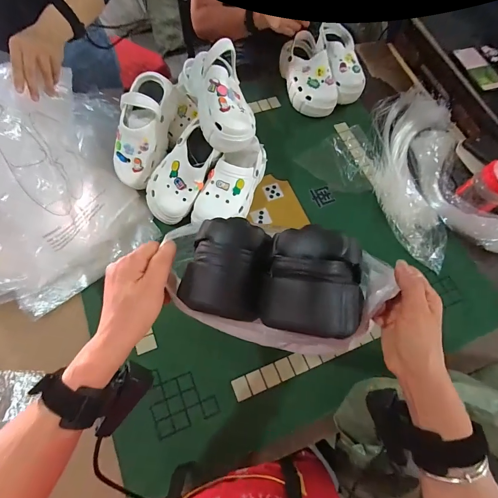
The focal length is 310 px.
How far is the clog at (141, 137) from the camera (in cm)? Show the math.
Edge pixels: (155, 72), (132, 188)
Actual span ≈ 26.0 cm
Span in pixels = sqrt((155 - 132)^2 + (188 - 72)^2) = 118 px
Depth = focal length * actual span / span in pixels = 310 * 26.0 / 118 = 68.3 cm
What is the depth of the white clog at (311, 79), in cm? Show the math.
Edge pixels: (298, 32), (323, 117)
Actual span ≈ 25.3 cm
Span in pixels = sqrt((323 - 298)^2 + (117 - 32)^2) = 89 px
Depth = focal length * actual span / span in pixels = 310 * 25.3 / 89 = 88.1 cm
